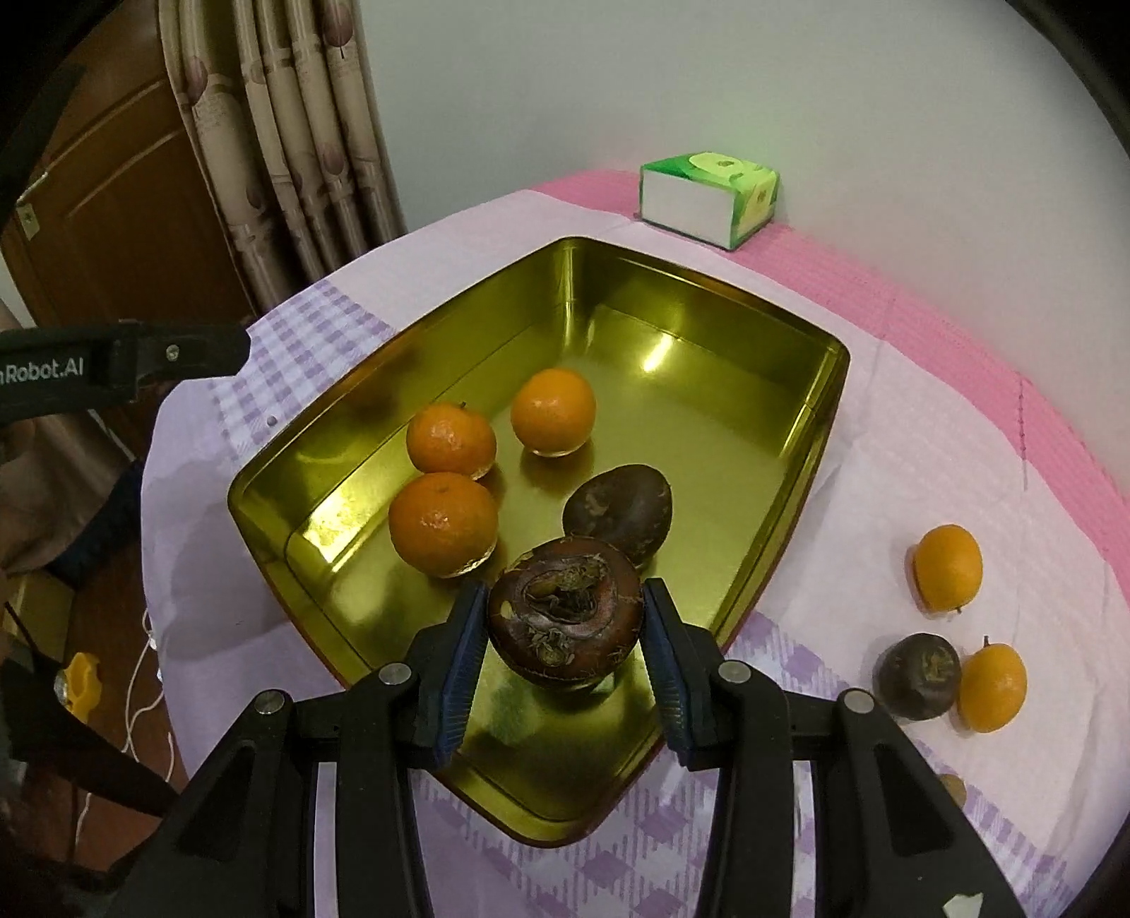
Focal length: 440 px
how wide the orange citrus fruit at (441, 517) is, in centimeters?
Around 3.9 cm, I'd say.
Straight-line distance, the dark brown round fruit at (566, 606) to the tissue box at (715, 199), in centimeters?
That's roughly 34.6 cm.
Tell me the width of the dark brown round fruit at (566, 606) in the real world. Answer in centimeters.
Just about 4.1 cm.
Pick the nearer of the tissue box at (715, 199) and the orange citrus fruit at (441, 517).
The orange citrus fruit is nearer.
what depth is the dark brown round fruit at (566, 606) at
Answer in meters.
That's 0.101 m.
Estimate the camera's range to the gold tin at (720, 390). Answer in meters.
Looks like 0.217 m.
